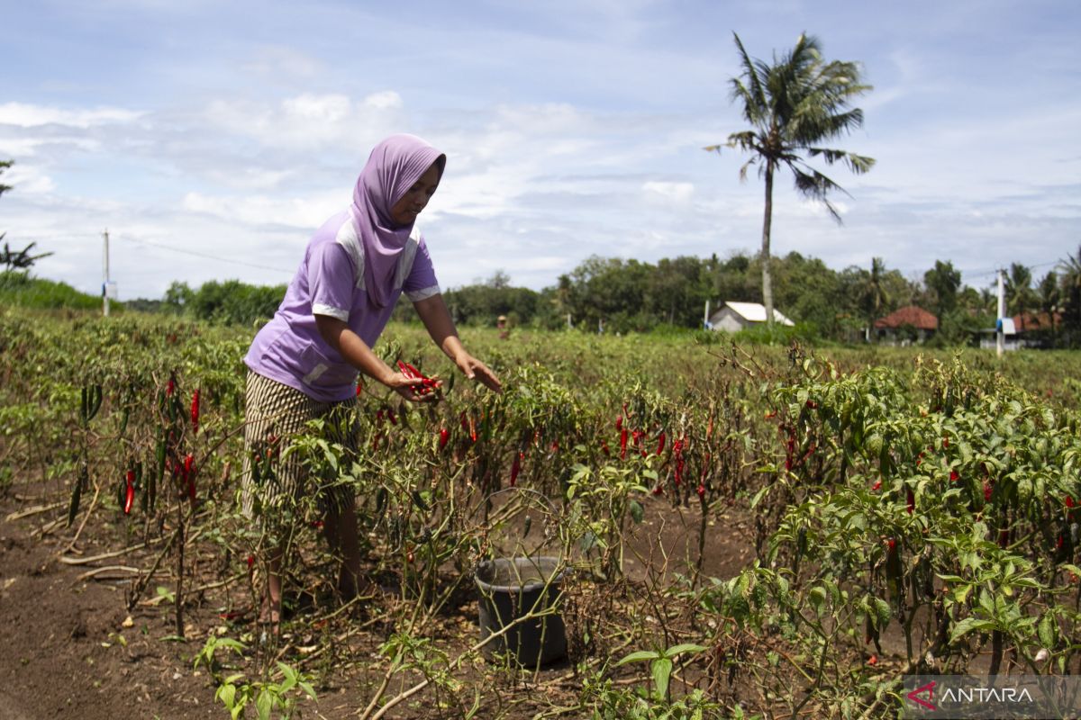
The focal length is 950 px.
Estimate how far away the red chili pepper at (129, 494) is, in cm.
327.3
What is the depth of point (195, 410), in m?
3.357
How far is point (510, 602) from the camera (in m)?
2.945
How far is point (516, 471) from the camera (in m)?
3.459
